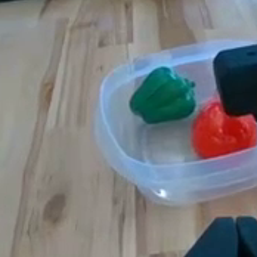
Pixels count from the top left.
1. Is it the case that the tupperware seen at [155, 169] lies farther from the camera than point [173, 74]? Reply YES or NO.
NO
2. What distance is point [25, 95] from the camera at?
about 53.6 centimeters
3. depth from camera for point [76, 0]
about 72.4 centimeters
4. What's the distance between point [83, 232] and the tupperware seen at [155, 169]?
about 7.3 centimeters
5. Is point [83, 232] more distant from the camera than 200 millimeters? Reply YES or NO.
YES
